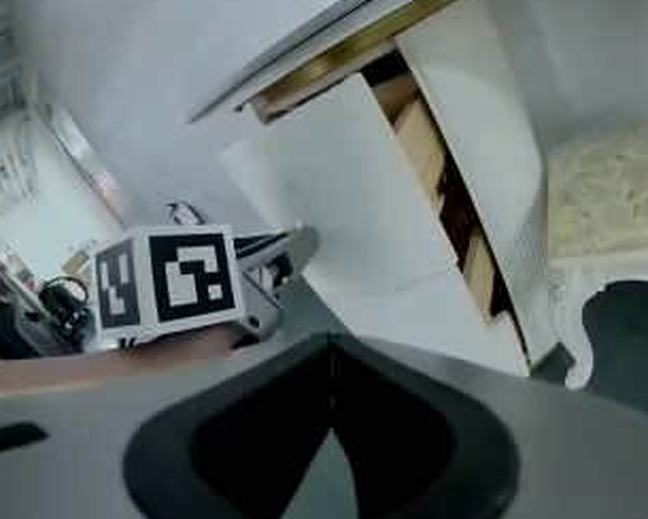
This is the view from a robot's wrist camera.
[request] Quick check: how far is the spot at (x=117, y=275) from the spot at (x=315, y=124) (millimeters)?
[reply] ~187 mm
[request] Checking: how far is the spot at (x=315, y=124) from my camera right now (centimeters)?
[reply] That's 25 cm.
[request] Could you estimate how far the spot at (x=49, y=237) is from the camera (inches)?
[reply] Approximately 188 in.
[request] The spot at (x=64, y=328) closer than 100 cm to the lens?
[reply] no
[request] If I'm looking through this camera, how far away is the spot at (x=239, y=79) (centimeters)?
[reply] Maybe 26 cm.
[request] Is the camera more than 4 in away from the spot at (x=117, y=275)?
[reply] yes
